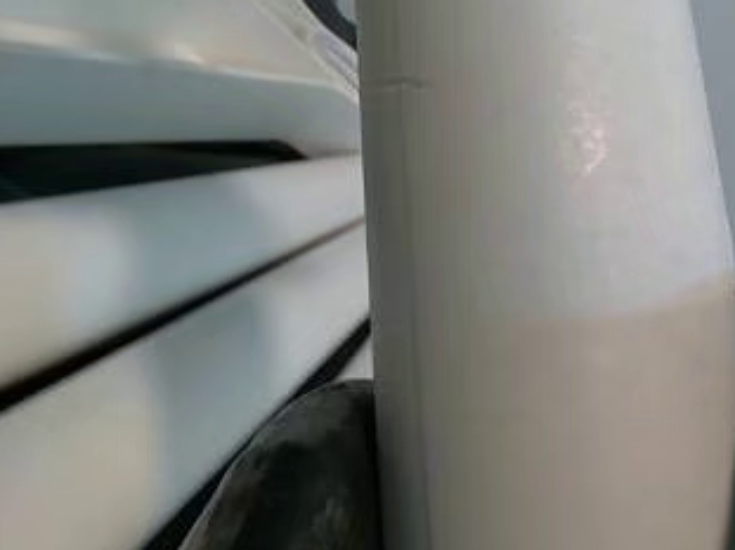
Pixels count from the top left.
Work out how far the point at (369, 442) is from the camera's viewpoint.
0.085 meters
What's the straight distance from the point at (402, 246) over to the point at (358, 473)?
0.020 meters
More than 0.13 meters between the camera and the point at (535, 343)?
nope
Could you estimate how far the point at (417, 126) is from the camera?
0.087 meters
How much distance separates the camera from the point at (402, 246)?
0.086 meters
